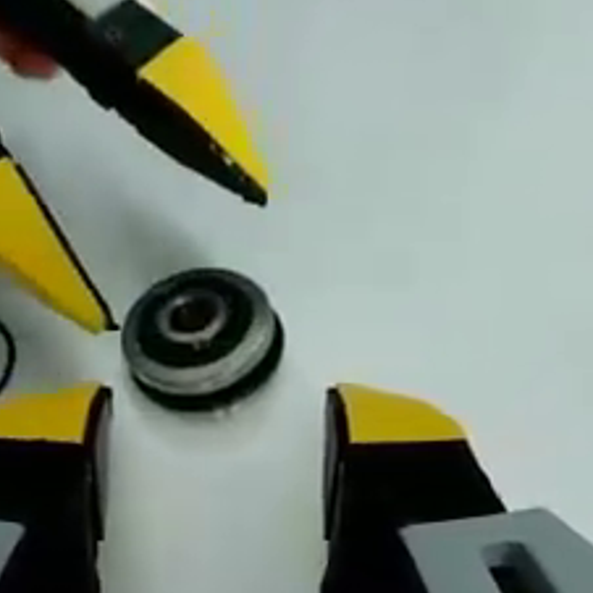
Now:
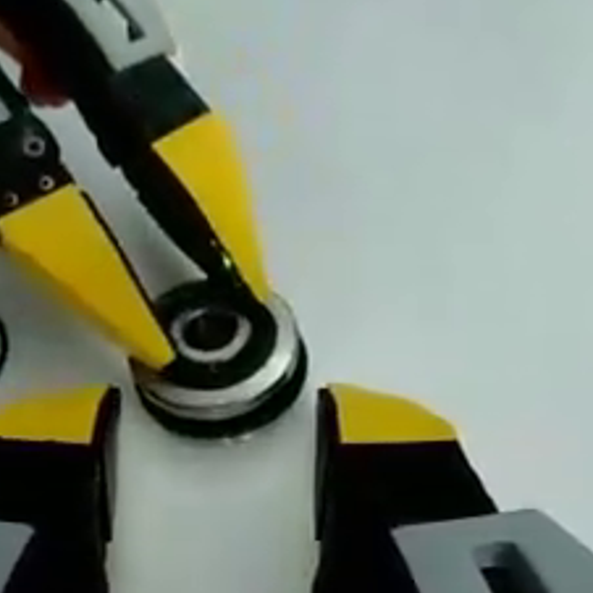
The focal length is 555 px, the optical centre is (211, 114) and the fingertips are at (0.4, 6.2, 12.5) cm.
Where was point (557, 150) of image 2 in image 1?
[522, 124]
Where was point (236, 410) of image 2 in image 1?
[221, 384]
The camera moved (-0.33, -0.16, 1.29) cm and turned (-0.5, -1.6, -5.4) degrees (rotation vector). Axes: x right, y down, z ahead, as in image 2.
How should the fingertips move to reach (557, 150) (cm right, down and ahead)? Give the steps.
In image 1: (522, 124)
Lens distortion: too large to triangulate
Depth by eye ≈ 19.8 cm
Right of the camera ≈ 14.3 cm
Down from the camera ≈ 1.5 cm
Offset = (right, down, depth) - fingertips = (14.3, 1.5, 19.8) - (0.4, 6.2, 12.5) = (13.9, -4.7, 7.3) cm
If I closed now, would that point be between the fingertips? no
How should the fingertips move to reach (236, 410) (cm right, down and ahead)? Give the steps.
In image 1: (221, 384)
Lens distortion: too large to triangulate
Depth by eye ≈ 11.2 cm
Right of the camera ≈ 0.6 cm
Down from the camera ≈ 6.7 cm
Offset = (right, down, depth) - fingertips = (0.6, 6.7, 11.2) - (0.4, 6.2, 12.5) = (0.2, 0.5, -1.3) cm
If I closed now, would that point be between the fingertips? yes
